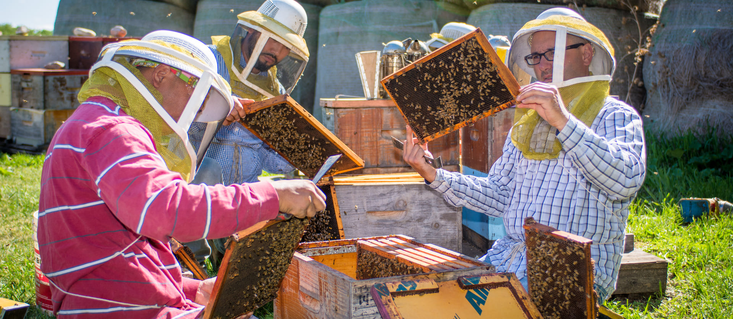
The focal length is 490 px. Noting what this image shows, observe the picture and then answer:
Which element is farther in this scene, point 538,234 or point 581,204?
point 581,204

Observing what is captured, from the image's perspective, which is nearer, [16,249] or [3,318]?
[3,318]

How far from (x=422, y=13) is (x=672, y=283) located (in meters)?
5.26

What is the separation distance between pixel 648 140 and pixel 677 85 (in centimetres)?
77

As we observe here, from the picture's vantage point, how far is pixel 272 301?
326 centimetres

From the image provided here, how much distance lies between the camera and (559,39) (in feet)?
7.58

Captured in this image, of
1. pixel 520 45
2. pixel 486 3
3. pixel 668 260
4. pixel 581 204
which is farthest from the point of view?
pixel 486 3

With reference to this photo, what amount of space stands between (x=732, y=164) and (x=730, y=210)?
1482 millimetres

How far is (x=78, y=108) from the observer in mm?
1636

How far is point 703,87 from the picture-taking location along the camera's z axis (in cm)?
614

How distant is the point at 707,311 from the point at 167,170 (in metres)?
3.14

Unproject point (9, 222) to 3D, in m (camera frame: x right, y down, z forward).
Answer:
(-3.33, 0.59, 4.56)

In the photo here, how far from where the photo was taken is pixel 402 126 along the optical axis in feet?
12.3

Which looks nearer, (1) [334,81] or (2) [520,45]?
(2) [520,45]

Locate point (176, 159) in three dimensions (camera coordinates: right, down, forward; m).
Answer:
(-0.70, 0.00, 1.79)

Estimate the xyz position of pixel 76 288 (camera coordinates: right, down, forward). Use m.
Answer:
(-0.96, 0.43, 1.61)

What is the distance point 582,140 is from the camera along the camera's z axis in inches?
79.7

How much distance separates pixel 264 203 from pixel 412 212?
1.83m

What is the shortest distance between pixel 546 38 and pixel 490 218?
61.5 inches

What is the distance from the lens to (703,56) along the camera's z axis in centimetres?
601

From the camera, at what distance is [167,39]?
178 centimetres

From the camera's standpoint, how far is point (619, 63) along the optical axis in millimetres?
6691

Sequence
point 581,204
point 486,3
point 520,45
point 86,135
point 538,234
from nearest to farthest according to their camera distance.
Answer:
1. point 86,135
2. point 538,234
3. point 581,204
4. point 520,45
5. point 486,3
